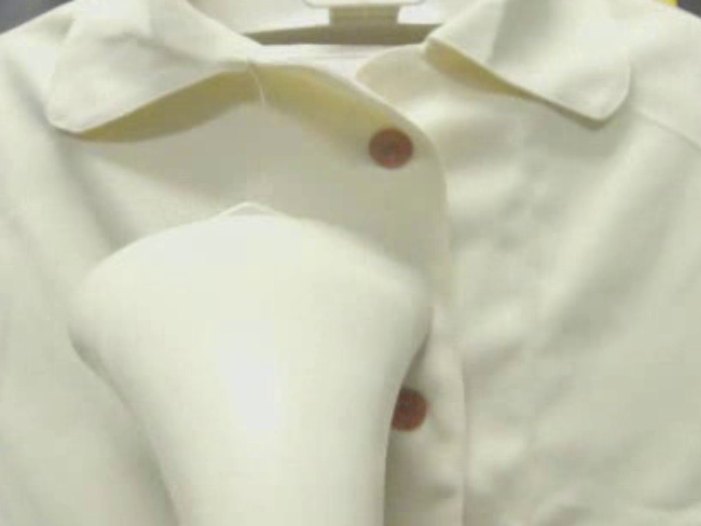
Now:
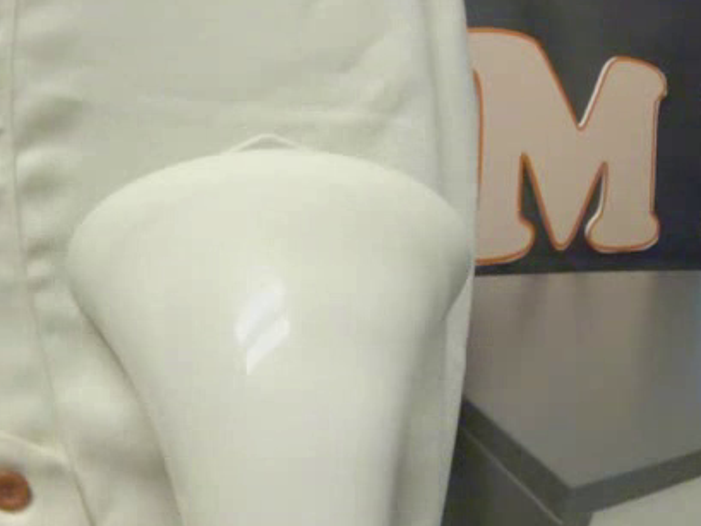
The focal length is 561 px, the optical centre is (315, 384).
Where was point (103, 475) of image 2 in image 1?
out of view
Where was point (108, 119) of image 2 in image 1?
[611, 506]
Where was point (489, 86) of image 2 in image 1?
out of view
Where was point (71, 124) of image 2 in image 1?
[585, 508]
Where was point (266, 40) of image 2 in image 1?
out of view
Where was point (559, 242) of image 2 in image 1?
out of view
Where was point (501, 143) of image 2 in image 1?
out of view
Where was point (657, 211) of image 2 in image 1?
out of view
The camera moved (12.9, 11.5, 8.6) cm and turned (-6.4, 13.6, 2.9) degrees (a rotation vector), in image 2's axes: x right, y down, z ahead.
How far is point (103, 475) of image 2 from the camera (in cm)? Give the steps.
Match in image 1: out of view, so can't triangulate
Depth: about 16.4 cm
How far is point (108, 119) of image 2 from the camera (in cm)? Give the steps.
Match in image 1: (611, 506)
Lens distortion: too large to triangulate
Depth: about 13.8 cm
